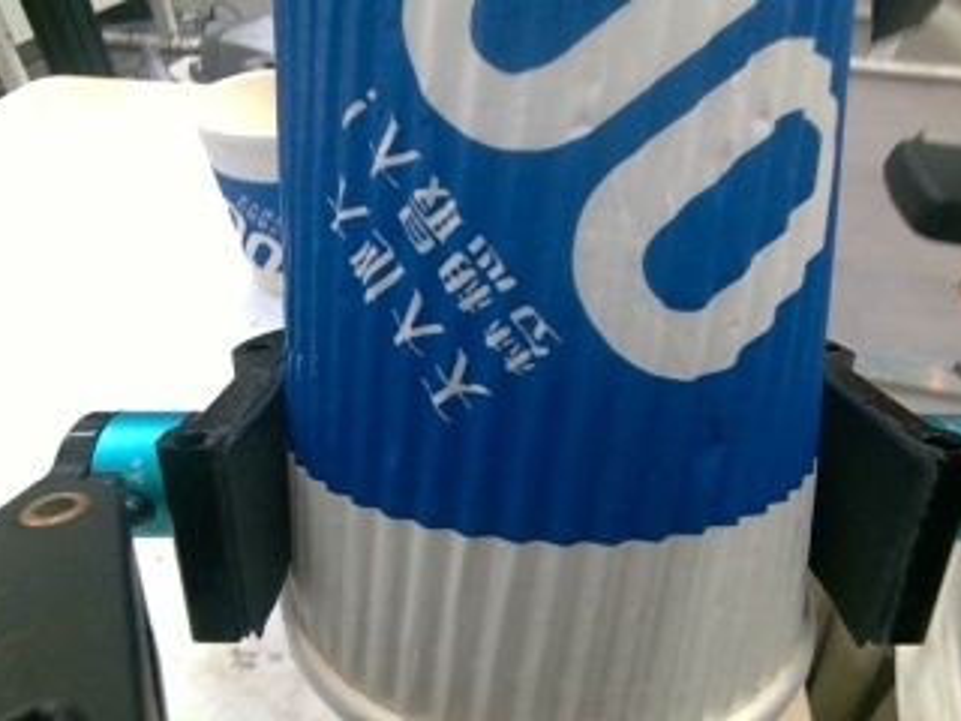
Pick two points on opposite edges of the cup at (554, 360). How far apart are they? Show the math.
True size ≈ 5.7 cm
Edge pixels: (289, 360), (821, 360)
Size in pixels = 821 - 289 = 532 px
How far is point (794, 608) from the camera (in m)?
0.075
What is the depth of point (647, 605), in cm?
6.4
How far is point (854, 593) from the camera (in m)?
0.081
